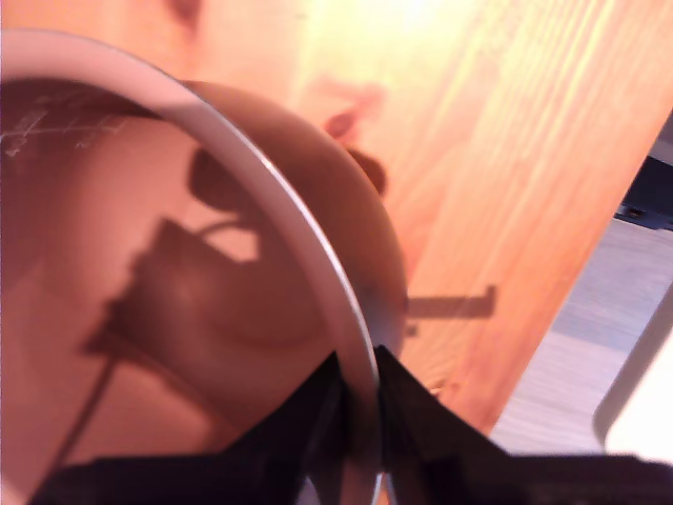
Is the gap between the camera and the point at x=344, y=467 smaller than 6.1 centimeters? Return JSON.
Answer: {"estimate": false}
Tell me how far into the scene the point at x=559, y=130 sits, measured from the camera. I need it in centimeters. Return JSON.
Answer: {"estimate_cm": 23.7}
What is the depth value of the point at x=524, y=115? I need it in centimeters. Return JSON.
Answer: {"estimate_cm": 23.4}
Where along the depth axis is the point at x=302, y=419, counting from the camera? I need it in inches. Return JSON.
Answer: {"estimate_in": 3.6}
